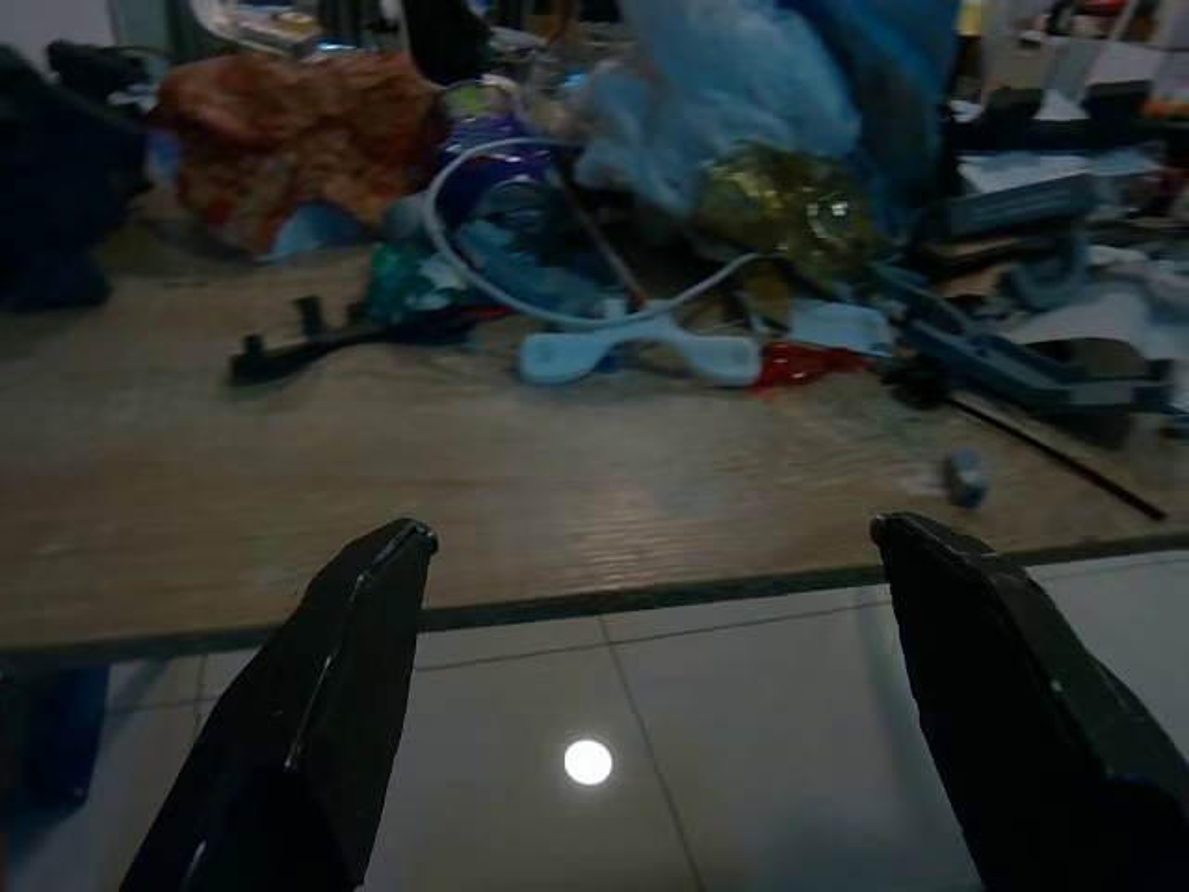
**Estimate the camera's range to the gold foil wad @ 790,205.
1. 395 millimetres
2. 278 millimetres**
1. 395 millimetres

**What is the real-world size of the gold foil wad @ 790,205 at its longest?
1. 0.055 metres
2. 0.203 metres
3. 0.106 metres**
3. 0.106 metres

